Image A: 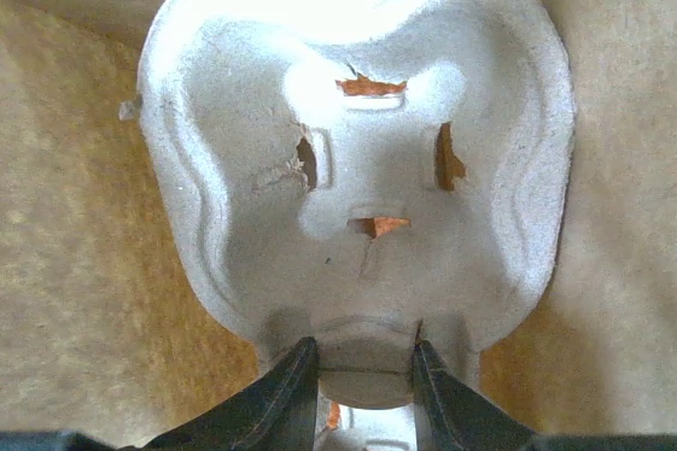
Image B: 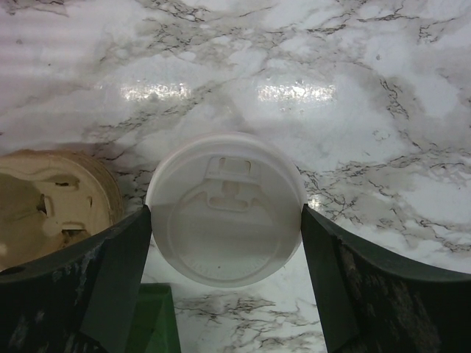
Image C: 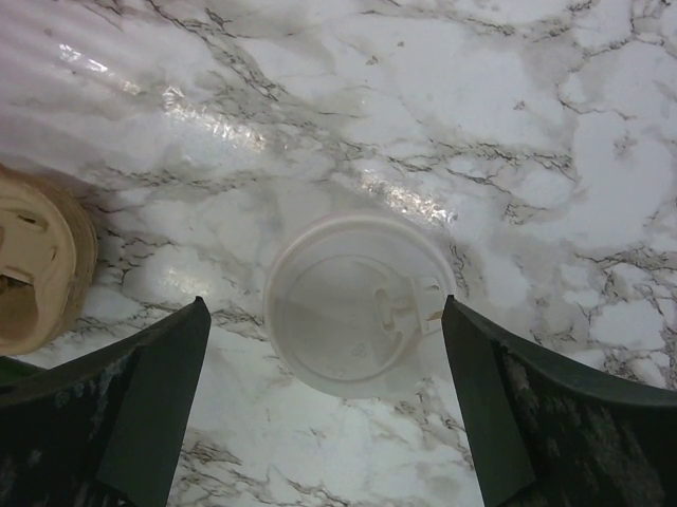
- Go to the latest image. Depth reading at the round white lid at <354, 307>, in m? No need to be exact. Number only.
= 0.18
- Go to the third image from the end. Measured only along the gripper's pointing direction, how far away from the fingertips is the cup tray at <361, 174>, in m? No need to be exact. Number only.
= 0.05
